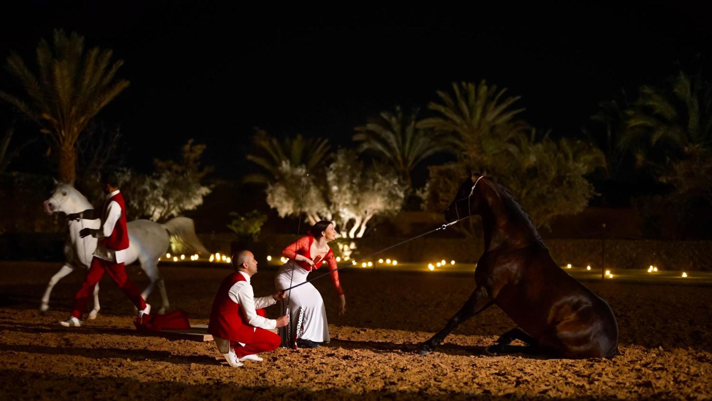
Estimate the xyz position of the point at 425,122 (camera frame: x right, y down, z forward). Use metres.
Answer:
(3.96, -4.41, 40.41)

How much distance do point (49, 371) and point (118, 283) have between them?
276 cm

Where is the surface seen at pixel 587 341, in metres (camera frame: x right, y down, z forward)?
(2.31, 1.41, 7.14)

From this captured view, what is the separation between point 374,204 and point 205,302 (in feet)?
76.7

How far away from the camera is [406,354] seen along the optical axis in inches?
307

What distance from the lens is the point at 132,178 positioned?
4103 cm

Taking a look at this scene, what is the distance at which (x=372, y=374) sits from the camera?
6.66 meters

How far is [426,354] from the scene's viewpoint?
7.67 meters

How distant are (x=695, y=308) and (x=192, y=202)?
35931 mm

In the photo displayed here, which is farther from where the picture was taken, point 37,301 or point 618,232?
point 618,232

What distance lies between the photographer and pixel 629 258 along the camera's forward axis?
25.5 meters

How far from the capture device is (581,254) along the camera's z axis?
87.6 feet

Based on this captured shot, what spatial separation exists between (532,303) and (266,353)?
9.59 feet

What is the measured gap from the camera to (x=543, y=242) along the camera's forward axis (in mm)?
7734

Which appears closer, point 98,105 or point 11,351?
point 11,351

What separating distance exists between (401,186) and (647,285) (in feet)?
74.7

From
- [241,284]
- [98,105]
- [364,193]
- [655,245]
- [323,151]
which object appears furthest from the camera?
[323,151]

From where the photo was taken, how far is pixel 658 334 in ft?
30.3

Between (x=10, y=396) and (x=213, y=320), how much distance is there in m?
1.94

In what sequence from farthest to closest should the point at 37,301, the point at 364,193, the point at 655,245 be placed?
the point at 364,193
the point at 655,245
the point at 37,301

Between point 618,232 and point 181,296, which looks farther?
point 618,232

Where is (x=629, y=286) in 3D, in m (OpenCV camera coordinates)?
(6.33, 2.00, 16.55)

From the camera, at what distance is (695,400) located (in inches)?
228
